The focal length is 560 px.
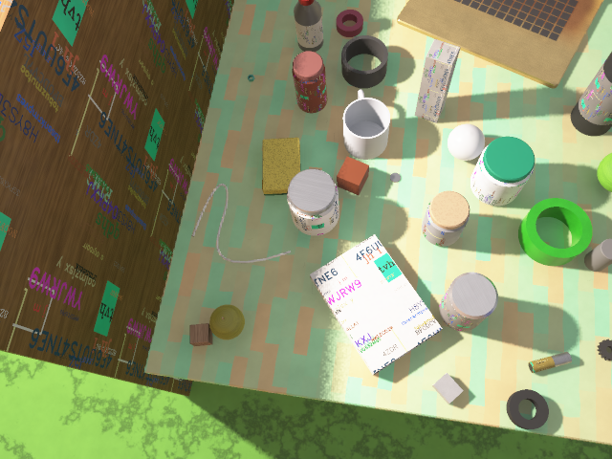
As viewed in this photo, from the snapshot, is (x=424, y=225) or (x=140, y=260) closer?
(x=424, y=225)

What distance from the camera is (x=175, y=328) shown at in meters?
0.985

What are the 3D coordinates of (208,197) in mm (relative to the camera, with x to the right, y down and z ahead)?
(-184, -61, 1064)

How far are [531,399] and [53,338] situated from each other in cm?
77.3

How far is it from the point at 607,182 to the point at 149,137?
0.892m

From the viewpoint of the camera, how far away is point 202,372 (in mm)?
955

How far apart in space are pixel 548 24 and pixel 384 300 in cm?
66.9

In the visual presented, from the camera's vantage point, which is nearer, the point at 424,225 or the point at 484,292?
the point at 484,292

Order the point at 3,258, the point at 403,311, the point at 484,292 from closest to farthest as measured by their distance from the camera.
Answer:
the point at 3,258
the point at 484,292
the point at 403,311

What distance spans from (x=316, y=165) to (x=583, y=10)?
635mm

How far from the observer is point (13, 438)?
1.688 m

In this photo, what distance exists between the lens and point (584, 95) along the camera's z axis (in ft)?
3.293

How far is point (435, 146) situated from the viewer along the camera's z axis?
3.506 feet

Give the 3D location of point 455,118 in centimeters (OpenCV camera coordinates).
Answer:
(29.1, -21.6, 108.7)

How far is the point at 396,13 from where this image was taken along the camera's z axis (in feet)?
3.883

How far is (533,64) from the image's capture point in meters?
1.101

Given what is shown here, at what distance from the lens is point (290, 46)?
3.857 ft

